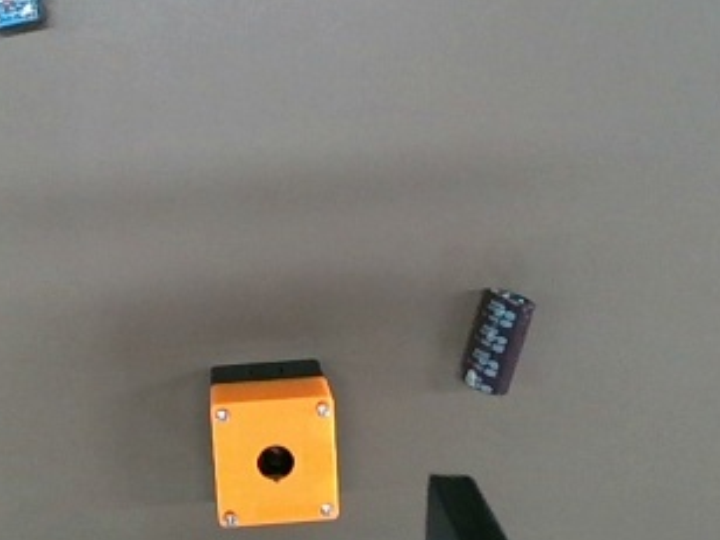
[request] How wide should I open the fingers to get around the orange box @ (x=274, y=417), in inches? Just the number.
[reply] 3
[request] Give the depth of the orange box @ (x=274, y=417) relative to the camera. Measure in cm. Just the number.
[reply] 53
